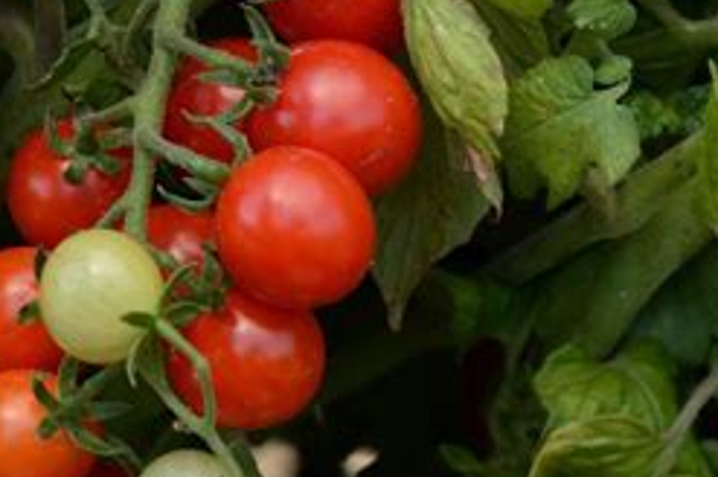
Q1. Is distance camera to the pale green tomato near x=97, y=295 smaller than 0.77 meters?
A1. Yes.

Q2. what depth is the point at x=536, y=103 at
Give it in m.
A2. 0.611 meters, roughly.

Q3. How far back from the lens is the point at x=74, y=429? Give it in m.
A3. About 0.595 meters from the camera.

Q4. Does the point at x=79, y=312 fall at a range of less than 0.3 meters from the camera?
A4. No.

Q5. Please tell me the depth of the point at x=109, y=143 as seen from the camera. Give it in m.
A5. 0.597 meters, roughly.

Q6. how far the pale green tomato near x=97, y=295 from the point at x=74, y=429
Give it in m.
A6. approx 0.030 meters

